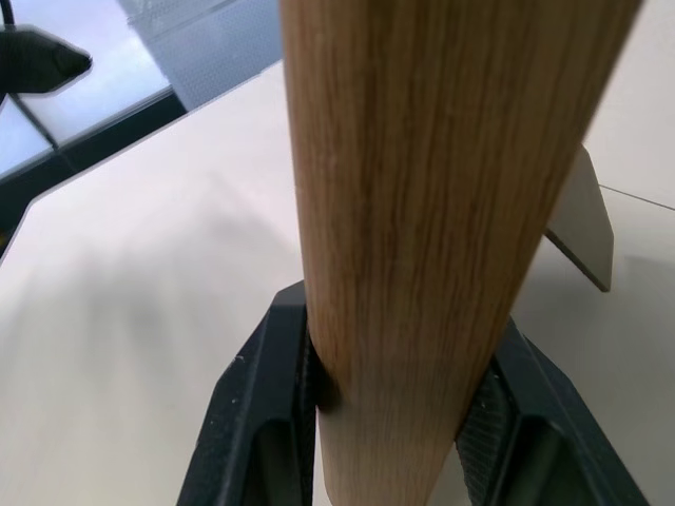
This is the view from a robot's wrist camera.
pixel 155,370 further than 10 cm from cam yes
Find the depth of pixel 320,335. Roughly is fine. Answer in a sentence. The estimated depth of pixel 320,335 from the camera is 6 cm.
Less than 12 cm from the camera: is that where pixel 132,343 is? no
